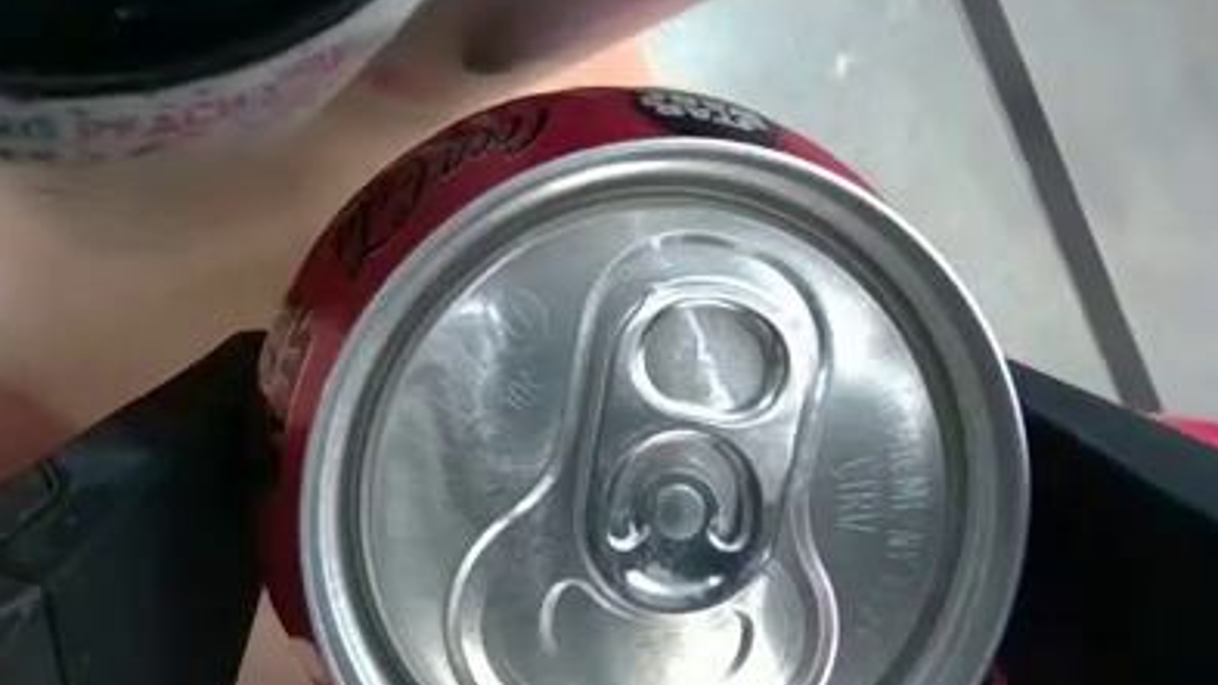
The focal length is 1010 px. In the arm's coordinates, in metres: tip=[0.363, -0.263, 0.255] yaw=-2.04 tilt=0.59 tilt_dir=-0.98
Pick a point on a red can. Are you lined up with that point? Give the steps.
Red can: at (646, 475)
Spot straight below the gripper: (626, 386)
Offset right in the image ~ -0.014 m
Offset up in the image ~ -0.006 m
Image right, in the arm's axes = (cos(yaw), sin(yaw)) = (cos(-2.04), sin(-2.04)) = (-0.452, -0.892)
Image up, in the arm's axes = (-sin(yaw), cos(yaw)) = (0.892, -0.452)
Move = offset right * image right + offset up * image up = -0.014 * (-0.452, -0.892) + (-0.006) * (0.892, -0.452) = (0.001, 0.015) m
Goal = tip + move = (0.363, -0.263) + (0.001, 0.015) = (0.364, -0.248) m
Length of the move = sqrt(0.001**2 + 0.015**2) = 0.015 m
Lined up (within 0.02 m)? 0.015 < 0.02, so yes
